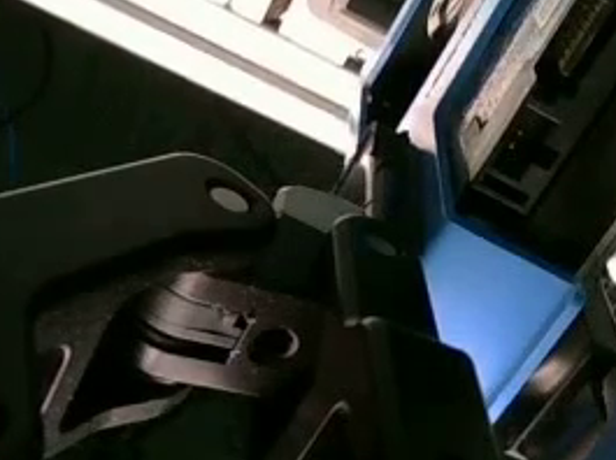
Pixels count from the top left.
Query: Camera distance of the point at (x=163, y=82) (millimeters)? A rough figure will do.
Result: 1288
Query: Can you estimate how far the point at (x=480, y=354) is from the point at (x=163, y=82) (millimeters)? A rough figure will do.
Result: 1201
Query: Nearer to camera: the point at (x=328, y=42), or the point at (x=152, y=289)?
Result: point at (x=152, y=289)
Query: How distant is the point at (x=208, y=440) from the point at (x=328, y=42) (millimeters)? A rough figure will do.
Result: 1229
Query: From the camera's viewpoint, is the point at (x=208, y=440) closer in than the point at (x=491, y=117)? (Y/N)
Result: N
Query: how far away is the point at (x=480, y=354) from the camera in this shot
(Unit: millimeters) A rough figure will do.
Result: 126
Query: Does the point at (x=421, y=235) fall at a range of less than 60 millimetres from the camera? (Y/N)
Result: N
